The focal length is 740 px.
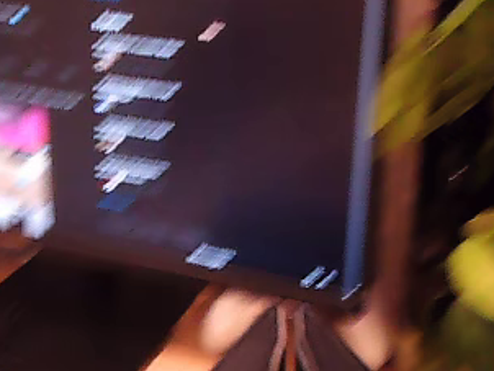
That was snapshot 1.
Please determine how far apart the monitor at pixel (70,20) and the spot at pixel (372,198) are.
23.4 cm.

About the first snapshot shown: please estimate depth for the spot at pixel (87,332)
65.7 cm.

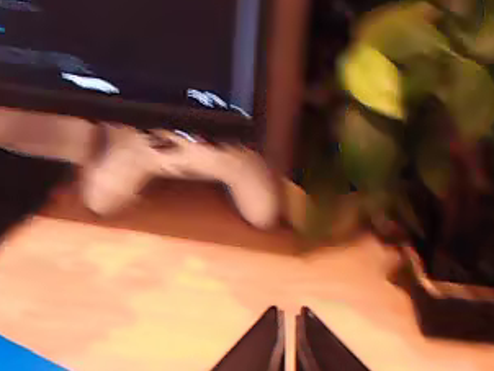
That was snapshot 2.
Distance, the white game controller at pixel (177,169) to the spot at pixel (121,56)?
15.8 cm.

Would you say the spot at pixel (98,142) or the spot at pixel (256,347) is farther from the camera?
The spot at pixel (98,142).

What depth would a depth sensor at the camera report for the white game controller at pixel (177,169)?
62.5 cm.

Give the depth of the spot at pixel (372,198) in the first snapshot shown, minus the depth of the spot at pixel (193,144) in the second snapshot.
-16.7 cm.

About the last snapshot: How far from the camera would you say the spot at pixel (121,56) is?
48.6 cm.

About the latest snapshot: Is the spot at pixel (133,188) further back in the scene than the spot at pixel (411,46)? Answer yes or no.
Yes.

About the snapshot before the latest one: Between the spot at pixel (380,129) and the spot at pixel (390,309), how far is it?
22.5 cm.

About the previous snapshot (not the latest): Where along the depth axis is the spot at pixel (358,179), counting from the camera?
46.6 cm.

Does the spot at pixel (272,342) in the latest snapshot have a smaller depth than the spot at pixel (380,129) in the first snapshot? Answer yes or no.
Yes.

